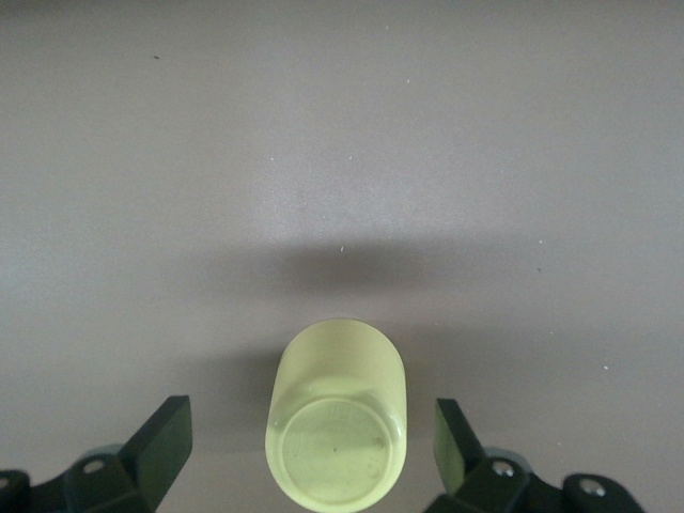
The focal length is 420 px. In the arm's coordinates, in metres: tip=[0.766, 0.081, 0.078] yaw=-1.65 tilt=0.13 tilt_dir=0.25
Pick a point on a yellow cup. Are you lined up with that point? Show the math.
Yellow cup: at (339, 422)
Spot straight below the gripper: (317, 408)
Offset right in the picture ~ 0.009 m
Offset up in the picture ~ -0.004 m
Picture right, in the arm's axes = (cos(yaw), sin(yaw)) = (cos(-1.65), sin(-1.65)) = (-0.079, -0.997)
Picture up, in the arm's axes = (-sin(yaw), cos(yaw)) = (0.997, -0.079)
Move = offset right * picture right + offset up * picture up = 0.009 * (-0.079, -0.997) + (-0.004) * (0.997, -0.079) = (-0.005, -0.009) m
Goal = tip + move = (0.766, 0.081) + (-0.005, -0.009) = (0.761, 0.072) m
Length of the move = sqrt((-0.005)**2 + (-0.009)**2) = 0.010 m
Lined up (within 0.02 m)? 0.010 < 0.02, so yes
